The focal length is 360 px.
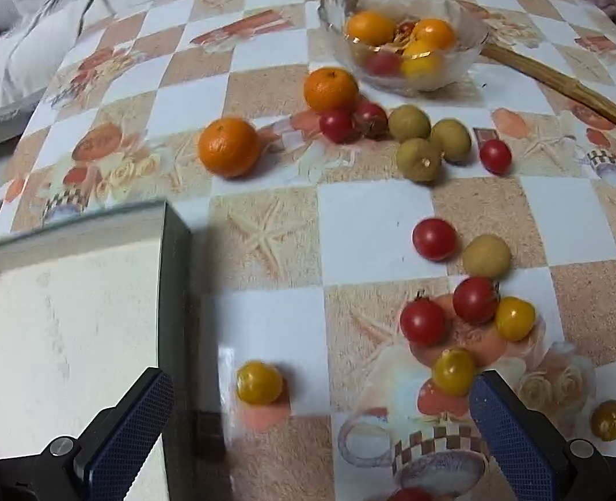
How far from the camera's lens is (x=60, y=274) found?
20.0 centimetres

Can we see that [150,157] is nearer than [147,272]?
No

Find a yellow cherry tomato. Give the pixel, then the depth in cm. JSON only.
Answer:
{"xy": [259, 381], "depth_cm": 14.8}

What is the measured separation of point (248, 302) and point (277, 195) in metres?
0.07

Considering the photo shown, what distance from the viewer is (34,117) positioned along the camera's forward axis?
0.30m

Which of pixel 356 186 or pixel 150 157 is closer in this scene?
pixel 356 186

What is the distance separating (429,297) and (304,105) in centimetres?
16.0

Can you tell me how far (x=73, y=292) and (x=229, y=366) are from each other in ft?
0.39

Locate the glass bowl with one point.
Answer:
(462, 22)

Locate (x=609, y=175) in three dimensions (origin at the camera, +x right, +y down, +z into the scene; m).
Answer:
(0.231, -0.062, 0.196)

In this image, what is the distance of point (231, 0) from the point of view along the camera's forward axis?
334mm

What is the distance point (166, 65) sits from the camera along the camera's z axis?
0.29 meters

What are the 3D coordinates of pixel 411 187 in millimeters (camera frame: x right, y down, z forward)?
(62, -38, 204)

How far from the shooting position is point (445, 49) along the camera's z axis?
0.23m

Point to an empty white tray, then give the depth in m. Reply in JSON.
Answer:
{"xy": [68, 312], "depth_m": 0.187}

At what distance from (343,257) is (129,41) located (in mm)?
375

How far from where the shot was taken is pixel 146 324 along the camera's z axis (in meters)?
0.18

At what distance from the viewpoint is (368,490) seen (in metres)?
0.14

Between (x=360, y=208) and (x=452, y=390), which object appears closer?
(x=452, y=390)

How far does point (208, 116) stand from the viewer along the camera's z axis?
24.9 centimetres

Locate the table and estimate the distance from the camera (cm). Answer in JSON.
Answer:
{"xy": [373, 215], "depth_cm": 19.8}
